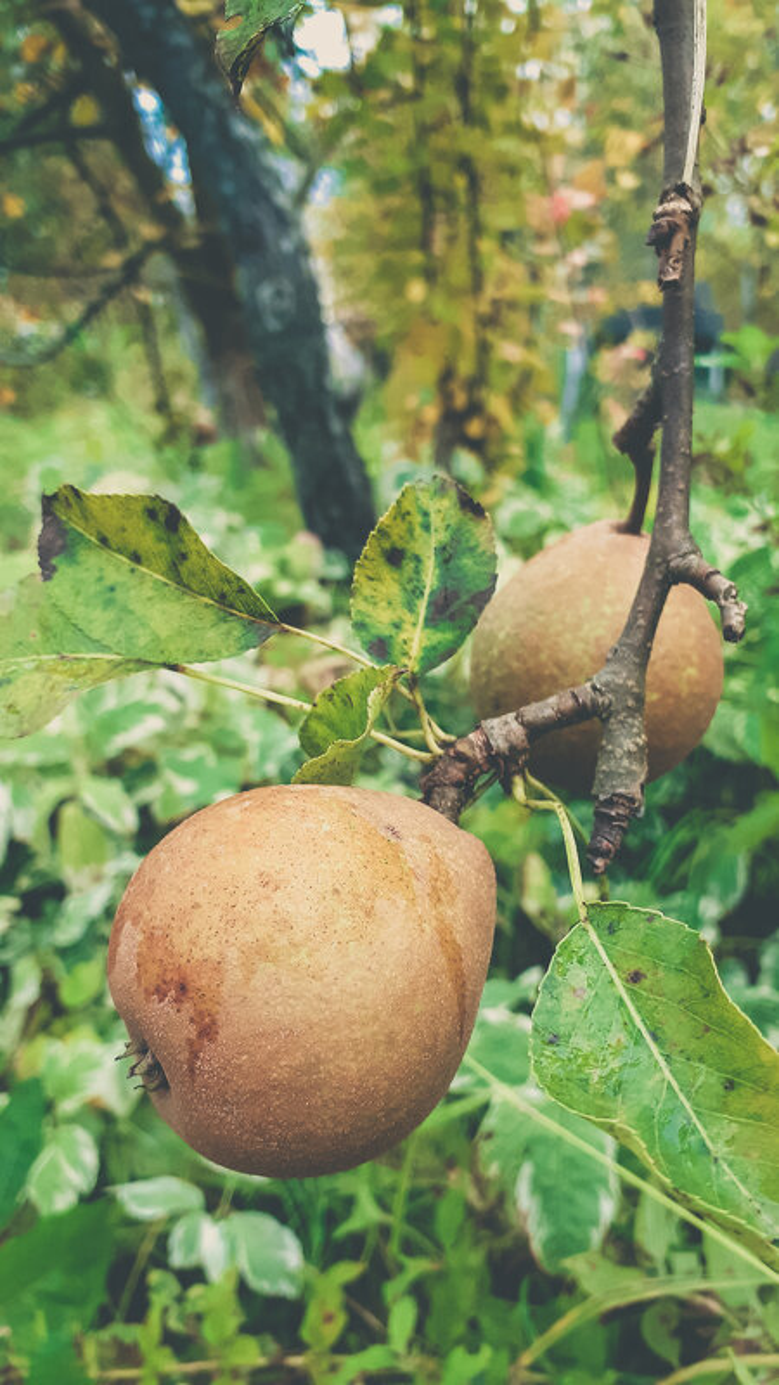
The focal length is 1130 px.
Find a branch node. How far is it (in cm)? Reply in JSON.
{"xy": [672, 232], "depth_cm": 21.6}
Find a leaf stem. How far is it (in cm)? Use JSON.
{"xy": [288, 702], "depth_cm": 22.6}
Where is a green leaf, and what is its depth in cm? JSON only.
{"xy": [146, 580], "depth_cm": 22.1}
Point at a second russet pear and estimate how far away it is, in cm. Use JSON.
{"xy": [579, 643], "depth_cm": 27.1}
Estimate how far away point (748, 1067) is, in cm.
18.1
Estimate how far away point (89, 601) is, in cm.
21.9
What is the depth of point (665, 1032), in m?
0.19
